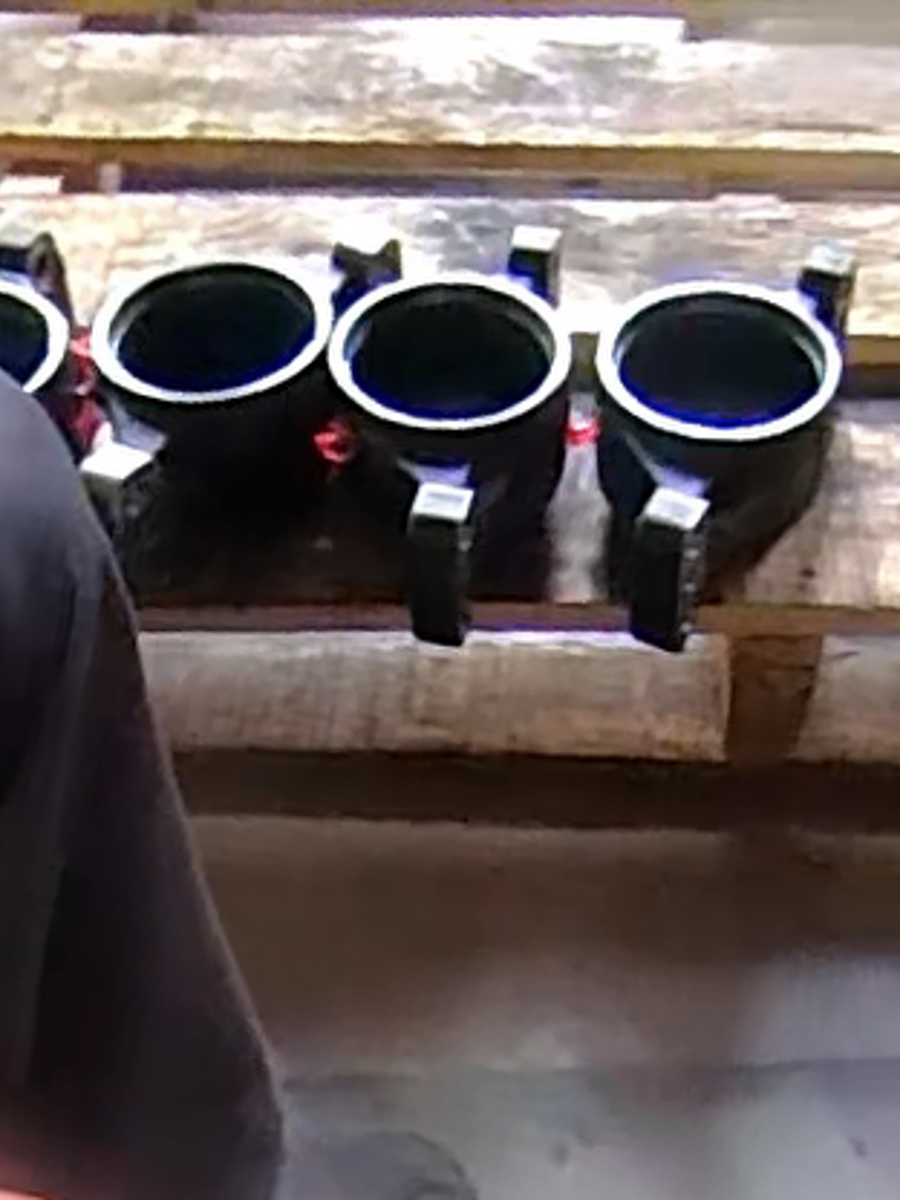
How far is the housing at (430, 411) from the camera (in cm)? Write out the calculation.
Opposite edges: (453, 274), (434, 645)
Physical size ~ 18.7 cm
Apparent size = sqrt((453 - 434)**2 + (645 - 274)**2) = 371 px
Focal length ~ 1650 px
Depth = focal length * physical size / apparent size = 1650 * 18.7 / 371 = 83.2 cm
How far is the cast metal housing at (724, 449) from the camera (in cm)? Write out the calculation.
Opposite edges: (729, 282), (681, 651)
Physical size ~ 18.5 cm
Apparent size = sqrt((729 - 681)**2 + (651 - 282)**2) = 372 px
Depth = focal length * physical size / apparent size = 1650 * 18.5 / 372 = 82.1 cm
